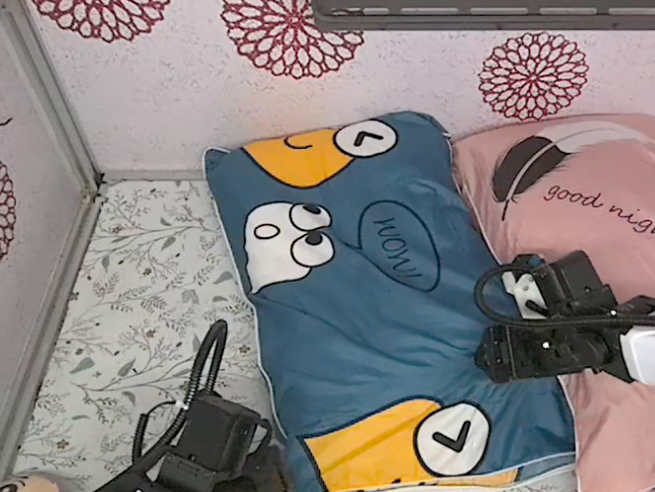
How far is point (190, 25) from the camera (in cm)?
106.5
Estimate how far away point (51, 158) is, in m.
1.192
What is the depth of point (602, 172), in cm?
106.3
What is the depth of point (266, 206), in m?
1.082
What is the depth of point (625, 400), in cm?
84.9
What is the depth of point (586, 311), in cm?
76.0
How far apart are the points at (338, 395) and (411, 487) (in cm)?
14.3
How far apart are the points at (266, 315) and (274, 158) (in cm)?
26.1
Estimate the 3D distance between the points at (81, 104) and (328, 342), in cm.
58.3
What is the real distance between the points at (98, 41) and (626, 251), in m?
0.807
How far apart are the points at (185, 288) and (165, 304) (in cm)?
3.7
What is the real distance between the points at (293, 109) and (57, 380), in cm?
52.9
